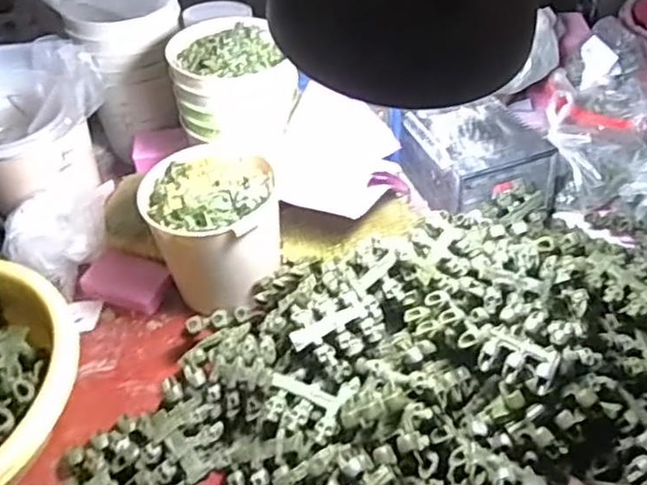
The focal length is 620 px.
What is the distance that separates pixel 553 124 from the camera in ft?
2.159

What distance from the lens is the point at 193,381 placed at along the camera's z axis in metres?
0.511

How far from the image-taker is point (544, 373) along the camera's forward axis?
0.422m

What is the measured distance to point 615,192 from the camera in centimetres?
62.6

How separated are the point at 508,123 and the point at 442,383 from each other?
0.313 metres

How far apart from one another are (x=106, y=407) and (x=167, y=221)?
0.522ft

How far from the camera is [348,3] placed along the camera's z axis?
0.308 m

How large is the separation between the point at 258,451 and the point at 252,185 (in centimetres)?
20.7

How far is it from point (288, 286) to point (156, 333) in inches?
5.71

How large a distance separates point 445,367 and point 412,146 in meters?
0.272

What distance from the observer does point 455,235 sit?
0.504m

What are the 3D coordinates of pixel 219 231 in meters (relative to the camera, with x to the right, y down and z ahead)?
(-0.080, -0.010, 0.506)

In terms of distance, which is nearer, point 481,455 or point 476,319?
point 481,455

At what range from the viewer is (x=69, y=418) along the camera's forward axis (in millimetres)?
537

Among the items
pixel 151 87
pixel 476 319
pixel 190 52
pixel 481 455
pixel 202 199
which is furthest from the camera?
pixel 151 87

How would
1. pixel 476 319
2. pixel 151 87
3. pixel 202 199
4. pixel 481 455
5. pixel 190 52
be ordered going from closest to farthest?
pixel 481 455, pixel 476 319, pixel 202 199, pixel 190 52, pixel 151 87

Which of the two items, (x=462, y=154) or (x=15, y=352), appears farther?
(x=462, y=154)

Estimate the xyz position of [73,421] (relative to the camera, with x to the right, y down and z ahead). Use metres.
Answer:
(-0.195, 0.140, 0.536)

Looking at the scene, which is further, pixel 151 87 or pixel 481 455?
pixel 151 87

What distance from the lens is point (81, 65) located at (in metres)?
0.624

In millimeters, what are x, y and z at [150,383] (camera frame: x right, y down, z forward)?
(-142, 115, 555)

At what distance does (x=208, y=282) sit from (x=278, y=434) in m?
0.163

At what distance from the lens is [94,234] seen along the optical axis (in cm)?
60.6
